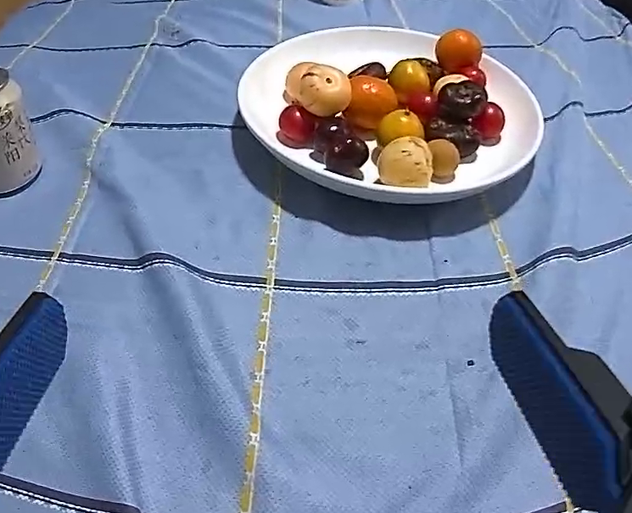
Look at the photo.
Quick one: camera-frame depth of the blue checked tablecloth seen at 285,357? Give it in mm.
Somewhere near 291 mm.
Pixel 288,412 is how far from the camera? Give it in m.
Approximately 0.266 m.
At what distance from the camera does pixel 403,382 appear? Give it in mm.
Around 280 mm.
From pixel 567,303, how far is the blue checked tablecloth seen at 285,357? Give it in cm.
Approximately 18.0 cm.
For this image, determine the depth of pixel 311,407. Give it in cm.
Pixel 311,407 sits about 26.9 cm away.
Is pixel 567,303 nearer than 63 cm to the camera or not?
Yes.
